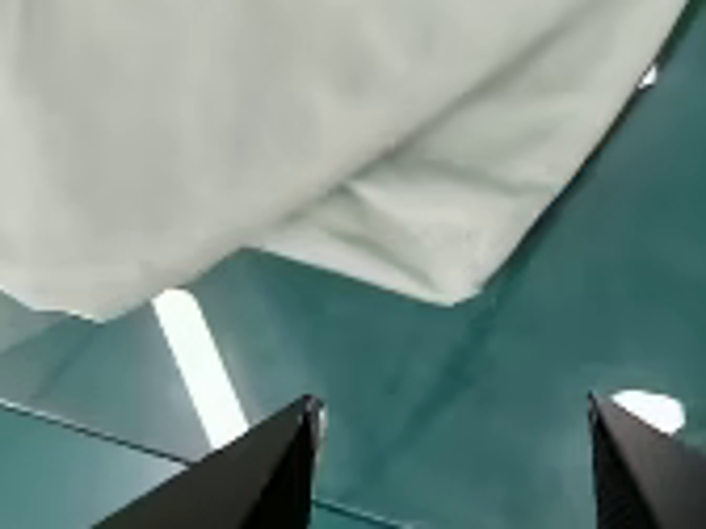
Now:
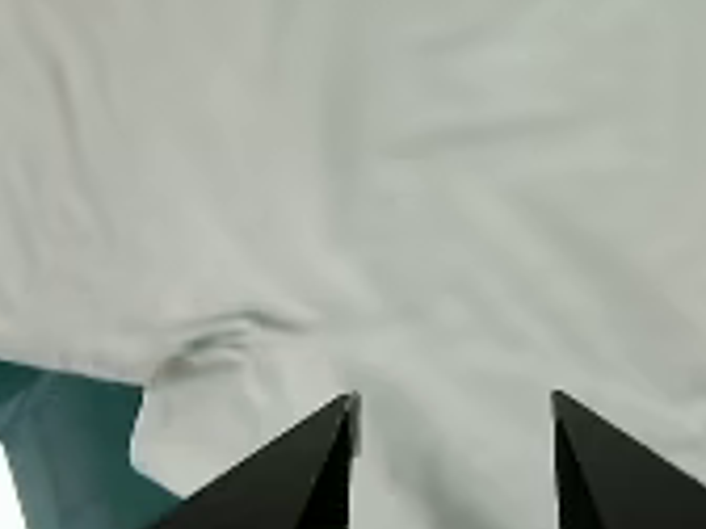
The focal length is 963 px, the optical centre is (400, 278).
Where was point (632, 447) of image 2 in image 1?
on the gripper
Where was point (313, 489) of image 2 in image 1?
on the gripper
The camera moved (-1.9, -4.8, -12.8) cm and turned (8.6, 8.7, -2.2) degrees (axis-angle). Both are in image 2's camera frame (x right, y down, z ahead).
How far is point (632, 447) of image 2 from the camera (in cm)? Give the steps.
Same point in image 1: it moves with the camera, so can't triangulate
Depth ≈ 13.9 cm
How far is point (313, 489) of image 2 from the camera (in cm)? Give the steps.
Same point in image 1: it moves with the camera, so can't triangulate
Depth ≈ 13.3 cm
